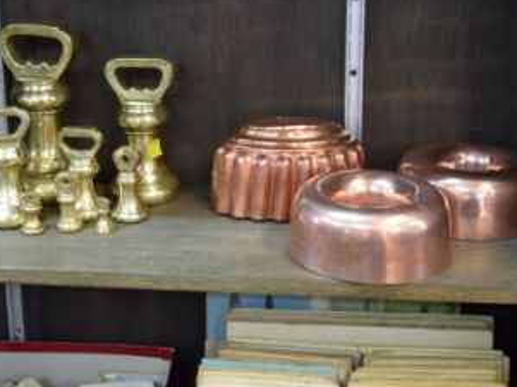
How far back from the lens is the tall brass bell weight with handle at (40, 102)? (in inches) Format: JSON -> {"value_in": 65.4}
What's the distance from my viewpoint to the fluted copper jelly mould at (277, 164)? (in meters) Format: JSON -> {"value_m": 1.598}
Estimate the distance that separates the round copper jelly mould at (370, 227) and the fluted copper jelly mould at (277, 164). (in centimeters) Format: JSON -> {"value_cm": 19.1}
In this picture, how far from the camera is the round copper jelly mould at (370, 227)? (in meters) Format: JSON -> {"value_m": 1.444}
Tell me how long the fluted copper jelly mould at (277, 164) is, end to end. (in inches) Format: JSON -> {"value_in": 7.4}
